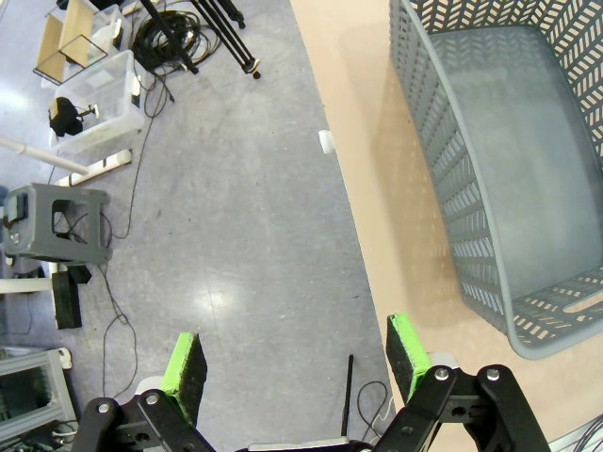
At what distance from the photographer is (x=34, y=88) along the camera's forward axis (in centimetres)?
172.6

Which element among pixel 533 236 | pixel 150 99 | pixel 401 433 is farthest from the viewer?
pixel 150 99

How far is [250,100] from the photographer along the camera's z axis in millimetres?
1285

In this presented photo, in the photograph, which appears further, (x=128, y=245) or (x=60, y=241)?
(x=128, y=245)

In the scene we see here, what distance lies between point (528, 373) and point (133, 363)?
1.488 m

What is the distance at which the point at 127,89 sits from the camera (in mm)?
1252

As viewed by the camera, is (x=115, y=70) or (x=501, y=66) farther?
(x=115, y=70)

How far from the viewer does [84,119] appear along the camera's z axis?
144.1 centimetres

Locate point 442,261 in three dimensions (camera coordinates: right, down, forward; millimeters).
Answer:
(128, 30, 289)

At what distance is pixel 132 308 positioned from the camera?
1.318 m

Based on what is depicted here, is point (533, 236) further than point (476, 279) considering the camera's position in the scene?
Yes

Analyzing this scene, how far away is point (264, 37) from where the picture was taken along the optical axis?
1.304m

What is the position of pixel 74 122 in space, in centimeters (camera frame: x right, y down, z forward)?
(-110.1, -51.4, 135.0)

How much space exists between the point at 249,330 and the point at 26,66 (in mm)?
2609

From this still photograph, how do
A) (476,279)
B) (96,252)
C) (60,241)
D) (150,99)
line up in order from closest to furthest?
1. (476,279)
2. (60,241)
3. (96,252)
4. (150,99)

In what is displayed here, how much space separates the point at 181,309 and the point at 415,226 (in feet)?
3.855

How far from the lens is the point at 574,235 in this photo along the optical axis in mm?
264

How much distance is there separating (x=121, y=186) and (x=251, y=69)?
766 millimetres

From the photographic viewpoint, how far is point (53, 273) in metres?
1.353

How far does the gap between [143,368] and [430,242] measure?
55.45 inches

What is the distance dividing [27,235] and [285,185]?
1.002 meters

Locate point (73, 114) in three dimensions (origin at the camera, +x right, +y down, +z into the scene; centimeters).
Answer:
(-109.3, -55.0, 132.3)

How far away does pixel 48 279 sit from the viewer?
1354mm
